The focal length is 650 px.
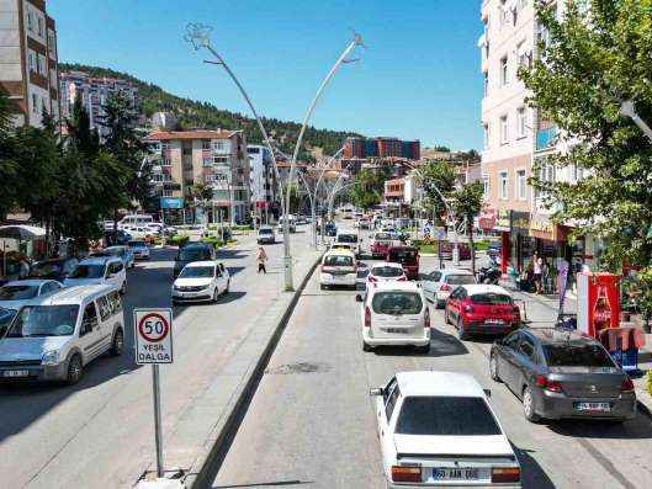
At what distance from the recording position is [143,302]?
26827mm

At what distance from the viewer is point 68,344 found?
13600mm

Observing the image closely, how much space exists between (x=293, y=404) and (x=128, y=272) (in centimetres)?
3013

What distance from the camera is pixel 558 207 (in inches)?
985

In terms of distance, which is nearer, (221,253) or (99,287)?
(99,287)

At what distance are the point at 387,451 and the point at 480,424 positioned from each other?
1118 mm

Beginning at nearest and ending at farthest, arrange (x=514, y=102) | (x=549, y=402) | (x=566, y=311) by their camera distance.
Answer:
(x=549, y=402)
(x=566, y=311)
(x=514, y=102)

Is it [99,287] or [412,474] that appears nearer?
[412,474]

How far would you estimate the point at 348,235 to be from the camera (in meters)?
51.5

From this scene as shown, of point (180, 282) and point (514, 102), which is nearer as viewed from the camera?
point (180, 282)

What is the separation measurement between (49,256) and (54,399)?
105ft

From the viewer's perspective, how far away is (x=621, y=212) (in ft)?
36.9

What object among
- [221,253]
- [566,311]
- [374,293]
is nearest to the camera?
[374,293]

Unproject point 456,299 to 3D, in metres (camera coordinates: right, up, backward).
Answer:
(3.90, -1.66, -19.54)

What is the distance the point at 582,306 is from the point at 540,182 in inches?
181

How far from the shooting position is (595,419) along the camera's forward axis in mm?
10197

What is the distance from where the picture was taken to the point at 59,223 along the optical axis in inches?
1551

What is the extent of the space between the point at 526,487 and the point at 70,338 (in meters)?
9.82

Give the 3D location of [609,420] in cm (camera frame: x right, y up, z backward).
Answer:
(443, -276, -1026)

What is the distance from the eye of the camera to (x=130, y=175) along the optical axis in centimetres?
4273

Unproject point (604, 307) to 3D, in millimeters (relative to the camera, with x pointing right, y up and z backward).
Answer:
(6618, -1495, -15608)

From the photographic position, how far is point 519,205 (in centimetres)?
3082

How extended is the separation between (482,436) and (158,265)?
129 feet
